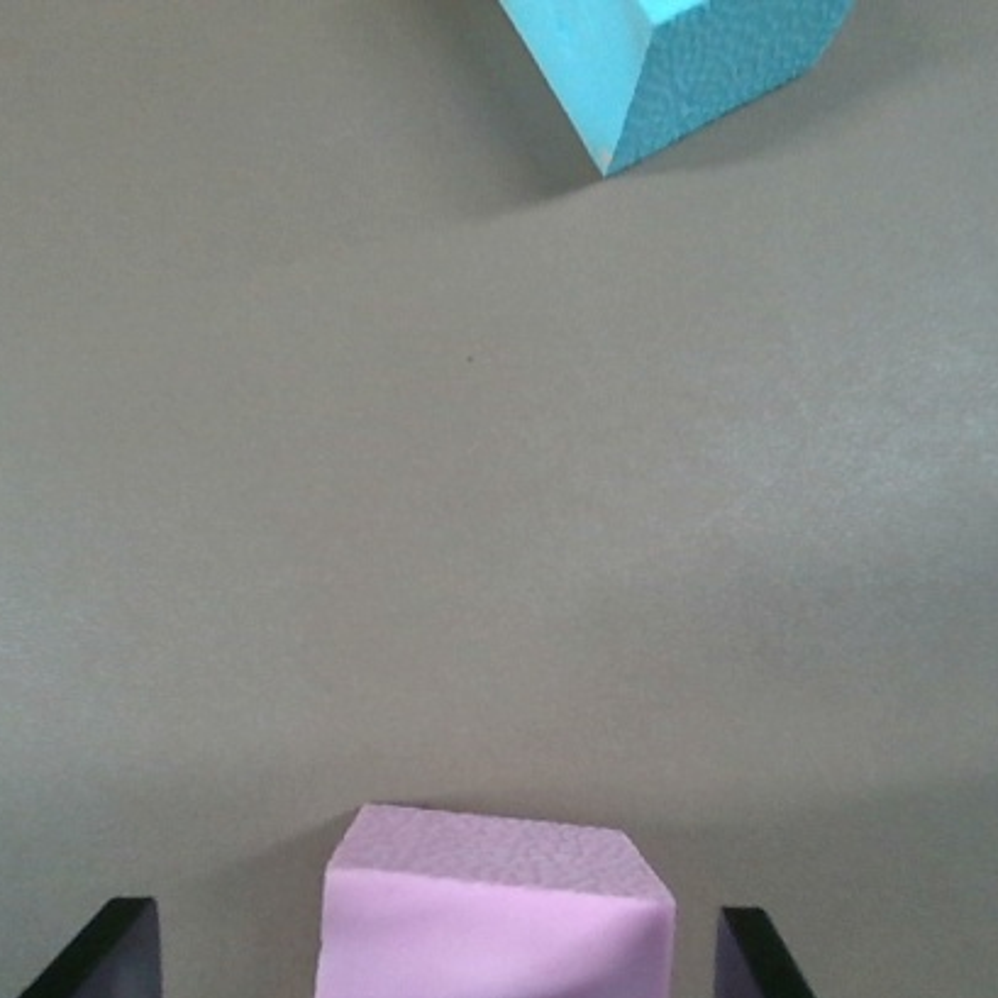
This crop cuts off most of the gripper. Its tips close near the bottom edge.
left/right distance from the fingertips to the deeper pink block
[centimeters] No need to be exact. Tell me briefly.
Just about 1 centimeter to the right.
